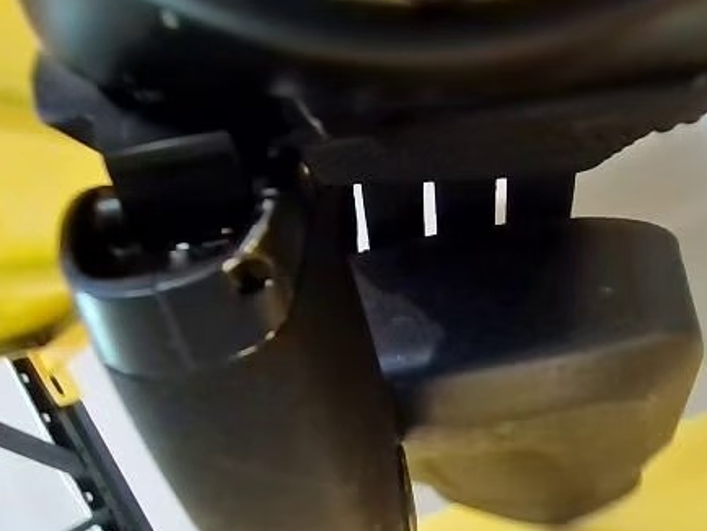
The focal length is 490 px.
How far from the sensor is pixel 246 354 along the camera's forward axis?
6.5cm

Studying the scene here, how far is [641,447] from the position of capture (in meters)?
0.10

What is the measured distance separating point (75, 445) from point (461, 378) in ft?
2.55

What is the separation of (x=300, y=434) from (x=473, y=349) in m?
0.04

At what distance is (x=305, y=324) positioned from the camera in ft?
0.22

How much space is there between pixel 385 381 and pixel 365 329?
1.4 centimetres

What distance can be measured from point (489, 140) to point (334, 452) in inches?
2.03

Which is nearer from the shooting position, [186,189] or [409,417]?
[186,189]

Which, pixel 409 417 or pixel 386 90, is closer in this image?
pixel 386 90

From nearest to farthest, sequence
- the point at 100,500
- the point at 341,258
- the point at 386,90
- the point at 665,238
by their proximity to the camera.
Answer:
the point at 386,90
the point at 341,258
the point at 665,238
the point at 100,500

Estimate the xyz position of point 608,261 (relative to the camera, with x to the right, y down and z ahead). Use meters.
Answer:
(0.052, -0.001, 0.095)

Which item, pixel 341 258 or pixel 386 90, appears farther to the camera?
pixel 341 258

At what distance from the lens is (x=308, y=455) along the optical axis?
2.93 inches

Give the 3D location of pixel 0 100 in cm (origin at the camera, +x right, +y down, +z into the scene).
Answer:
(-13.7, -6.4, 21.6)

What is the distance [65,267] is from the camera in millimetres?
64

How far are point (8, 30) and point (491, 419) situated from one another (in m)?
0.19

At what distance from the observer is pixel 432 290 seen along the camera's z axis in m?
0.10

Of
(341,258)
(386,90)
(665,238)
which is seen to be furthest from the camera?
(665,238)

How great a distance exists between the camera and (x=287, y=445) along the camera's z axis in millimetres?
73

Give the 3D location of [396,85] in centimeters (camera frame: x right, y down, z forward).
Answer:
(0.5, -1.9, 5.3)

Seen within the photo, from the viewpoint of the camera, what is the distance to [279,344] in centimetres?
6.6

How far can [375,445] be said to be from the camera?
0.08 metres
